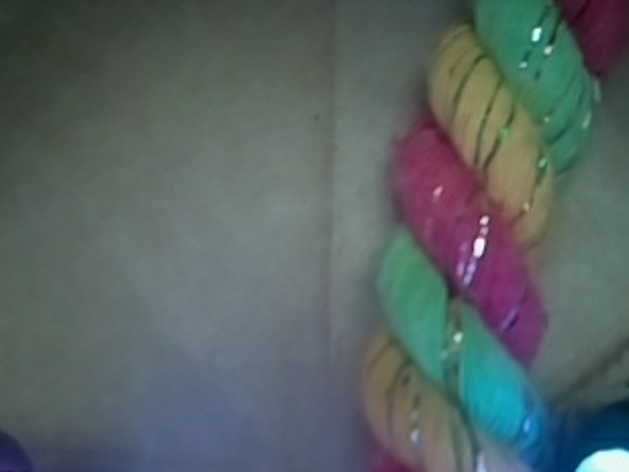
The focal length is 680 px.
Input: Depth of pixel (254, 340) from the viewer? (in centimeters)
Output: 8.3 centimetres
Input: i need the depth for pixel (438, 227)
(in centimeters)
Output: 6.8 centimetres
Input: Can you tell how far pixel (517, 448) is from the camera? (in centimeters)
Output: 6.4 centimetres
